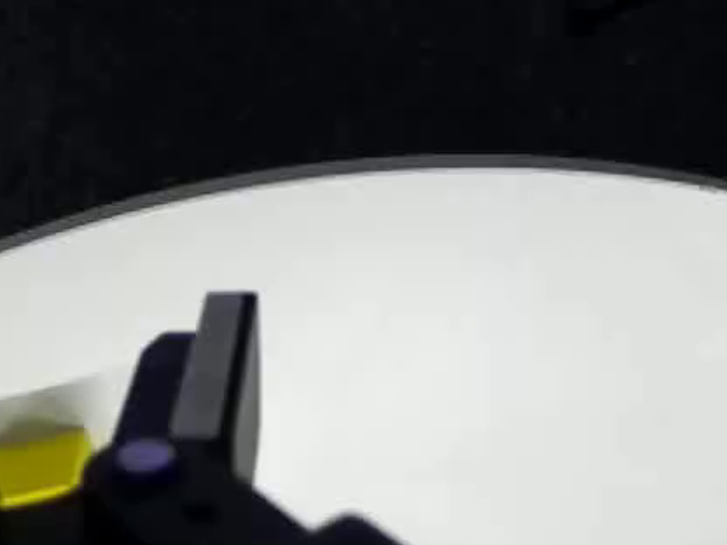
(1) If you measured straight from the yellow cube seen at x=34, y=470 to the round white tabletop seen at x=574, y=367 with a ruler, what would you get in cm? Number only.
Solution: 25.3
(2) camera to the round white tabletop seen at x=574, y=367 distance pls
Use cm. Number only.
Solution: 57.3
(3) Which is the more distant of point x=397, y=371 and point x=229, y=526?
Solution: point x=397, y=371
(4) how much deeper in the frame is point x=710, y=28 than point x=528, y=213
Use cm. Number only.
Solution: 74.4
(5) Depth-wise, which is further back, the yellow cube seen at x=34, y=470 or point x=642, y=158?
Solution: point x=642, y=158
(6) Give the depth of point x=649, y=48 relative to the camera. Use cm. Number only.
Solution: 128.9
